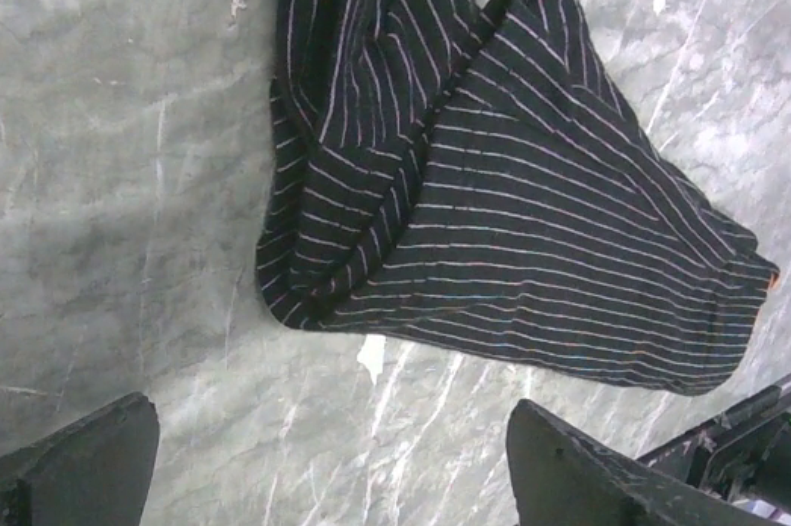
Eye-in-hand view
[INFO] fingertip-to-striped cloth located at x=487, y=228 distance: 0.080 m
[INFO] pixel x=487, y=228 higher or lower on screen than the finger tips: higher
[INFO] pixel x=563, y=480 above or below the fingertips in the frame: below
